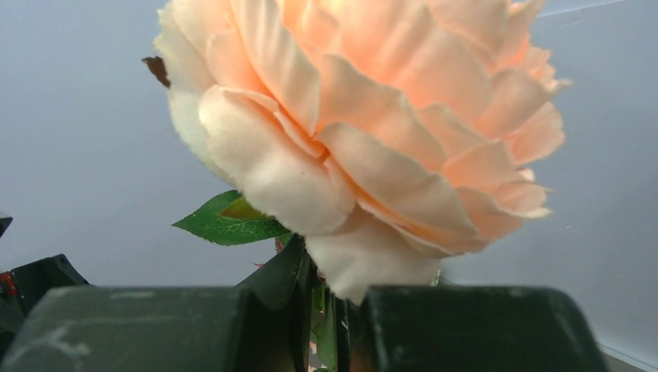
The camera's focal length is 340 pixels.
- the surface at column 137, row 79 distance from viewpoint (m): 0.61
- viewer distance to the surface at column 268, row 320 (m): 0.04
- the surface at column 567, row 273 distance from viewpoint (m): 0.63
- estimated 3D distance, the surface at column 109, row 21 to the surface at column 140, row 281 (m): 0.48
